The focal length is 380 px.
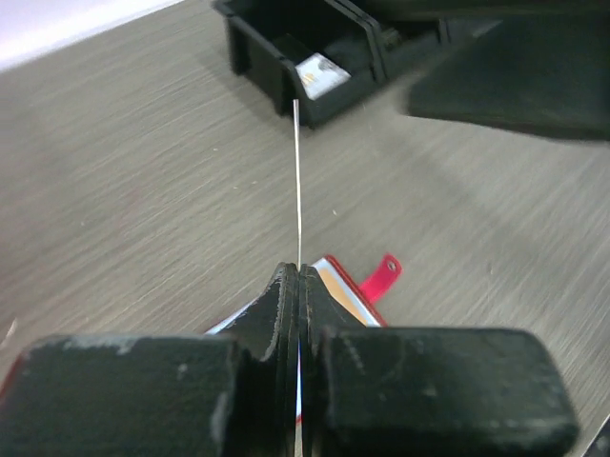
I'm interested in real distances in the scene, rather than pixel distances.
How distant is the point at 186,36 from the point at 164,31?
0.03 meters

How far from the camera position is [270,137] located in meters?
0.43

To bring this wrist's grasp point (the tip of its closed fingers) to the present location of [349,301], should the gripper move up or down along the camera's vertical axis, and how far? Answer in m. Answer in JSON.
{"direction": "down", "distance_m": 0.045}

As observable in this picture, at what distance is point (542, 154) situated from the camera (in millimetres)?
447

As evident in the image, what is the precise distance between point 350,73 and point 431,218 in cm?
21.7

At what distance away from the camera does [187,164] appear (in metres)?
0.41

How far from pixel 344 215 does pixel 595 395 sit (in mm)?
269

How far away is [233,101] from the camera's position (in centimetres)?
45.6

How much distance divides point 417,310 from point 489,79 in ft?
0.81

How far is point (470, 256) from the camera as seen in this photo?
373 millimetres

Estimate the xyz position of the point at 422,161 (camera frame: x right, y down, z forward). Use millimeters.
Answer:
(134, -80, 429)

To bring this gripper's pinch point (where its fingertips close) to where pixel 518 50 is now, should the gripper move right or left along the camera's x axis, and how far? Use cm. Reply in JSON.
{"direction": "right", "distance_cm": 8.1}

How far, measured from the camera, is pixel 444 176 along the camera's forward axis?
42.1cm

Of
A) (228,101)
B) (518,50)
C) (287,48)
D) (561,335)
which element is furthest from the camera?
(287,48)

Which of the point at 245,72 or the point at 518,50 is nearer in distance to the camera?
the point at 518,50

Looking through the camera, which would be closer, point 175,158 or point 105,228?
point 105,228

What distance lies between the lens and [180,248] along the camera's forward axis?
1.172 feet

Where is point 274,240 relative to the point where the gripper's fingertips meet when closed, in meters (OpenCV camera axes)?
(-0.028, -0.009, 0.219)

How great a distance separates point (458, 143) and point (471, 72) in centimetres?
33.4

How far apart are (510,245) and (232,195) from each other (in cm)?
29.2

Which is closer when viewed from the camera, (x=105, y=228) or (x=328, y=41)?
(x=105, y=228)

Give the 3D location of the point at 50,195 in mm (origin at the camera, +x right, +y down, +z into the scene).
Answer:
(-260, -36, 376)

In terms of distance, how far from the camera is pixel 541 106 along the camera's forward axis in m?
0.13

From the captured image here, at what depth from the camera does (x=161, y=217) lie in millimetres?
372

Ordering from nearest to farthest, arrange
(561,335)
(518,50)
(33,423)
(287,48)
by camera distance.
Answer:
1. (33,423)
2. (518,50)
3. (561,335)
4. (287,48)

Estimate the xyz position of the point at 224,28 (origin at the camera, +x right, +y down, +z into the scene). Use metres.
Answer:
(-0.115, -0.287, 0.526)

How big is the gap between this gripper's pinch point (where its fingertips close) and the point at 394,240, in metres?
0.24
